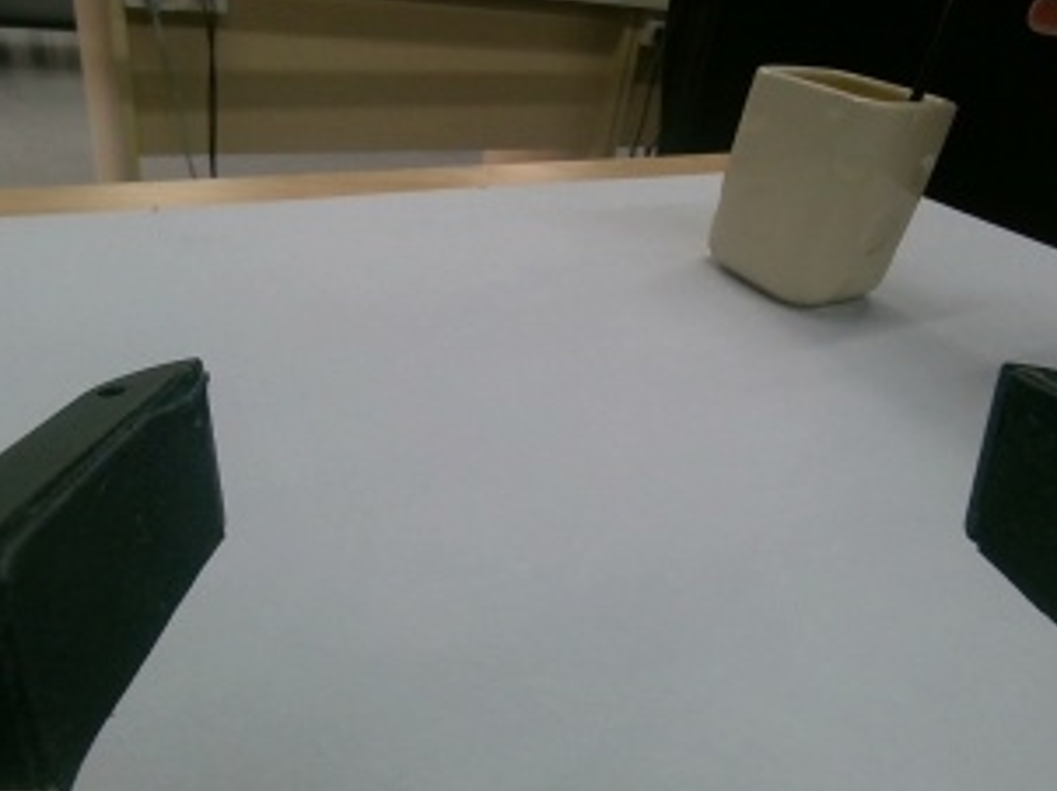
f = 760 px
Prompt: How far away from the viewer does the cup at <838, 148> sit in centimeters?
Response: Around 35.6 centimeters.

Prompt: From this photo, how wide is the cup at <838, 148> in centimeters?
Response: Close to 9.6 centimeters.

